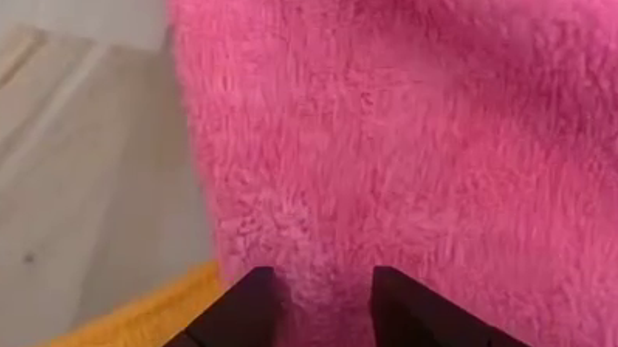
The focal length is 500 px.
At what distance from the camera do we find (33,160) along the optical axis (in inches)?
4.97

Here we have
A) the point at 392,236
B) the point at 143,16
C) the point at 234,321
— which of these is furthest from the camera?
the point at 143,16

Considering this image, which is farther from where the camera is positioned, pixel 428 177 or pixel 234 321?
pixel 428 177

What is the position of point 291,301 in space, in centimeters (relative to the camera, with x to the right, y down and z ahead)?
(-0.4, 2.8, 11.1)

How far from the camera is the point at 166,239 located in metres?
0.12

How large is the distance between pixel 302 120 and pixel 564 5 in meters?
0.07

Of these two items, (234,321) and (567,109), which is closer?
(234,321)

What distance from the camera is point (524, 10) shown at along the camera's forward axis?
5.09 inches

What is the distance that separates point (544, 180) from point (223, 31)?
0.294 ft

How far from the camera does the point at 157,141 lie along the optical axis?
0.427 ft

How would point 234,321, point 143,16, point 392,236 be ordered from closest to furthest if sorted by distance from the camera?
point 234,321 < point 392,236 < point 143,16

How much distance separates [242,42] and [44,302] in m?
0.08

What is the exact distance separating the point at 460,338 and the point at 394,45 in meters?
0.09

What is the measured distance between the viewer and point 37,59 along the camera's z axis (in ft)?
0.44

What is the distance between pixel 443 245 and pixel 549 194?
0.03 metres

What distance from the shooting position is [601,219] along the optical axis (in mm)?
122

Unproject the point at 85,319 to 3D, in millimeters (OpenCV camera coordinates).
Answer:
(-53, 35, 116)

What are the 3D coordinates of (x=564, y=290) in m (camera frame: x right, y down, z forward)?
(0.057, 0.026, 0.114)

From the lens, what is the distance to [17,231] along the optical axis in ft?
0.40

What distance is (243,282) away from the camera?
3.69 inches

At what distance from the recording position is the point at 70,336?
106mm

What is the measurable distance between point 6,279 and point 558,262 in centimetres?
13.0
